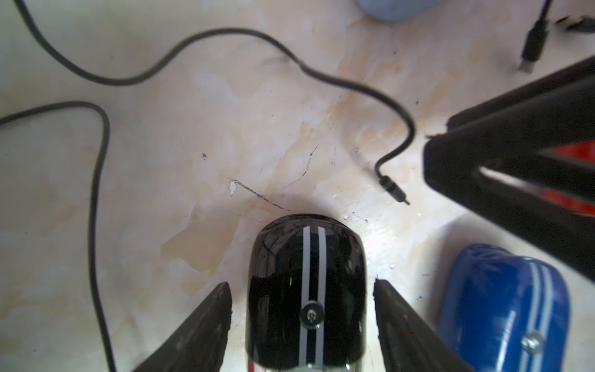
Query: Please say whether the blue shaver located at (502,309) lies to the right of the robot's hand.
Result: Yes.
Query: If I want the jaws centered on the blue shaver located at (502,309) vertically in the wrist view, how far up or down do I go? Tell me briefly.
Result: About 0.8 cm down.
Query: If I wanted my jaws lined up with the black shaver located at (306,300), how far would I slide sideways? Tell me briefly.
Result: Approximately 0.3 cm to the right.
